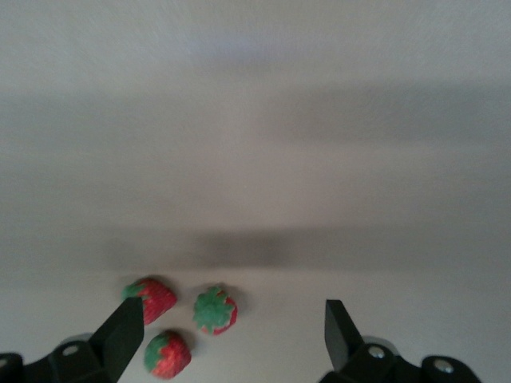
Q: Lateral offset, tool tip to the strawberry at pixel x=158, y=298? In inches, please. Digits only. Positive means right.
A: -2.3
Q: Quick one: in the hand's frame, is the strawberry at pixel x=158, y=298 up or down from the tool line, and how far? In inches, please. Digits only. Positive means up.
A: -0.8
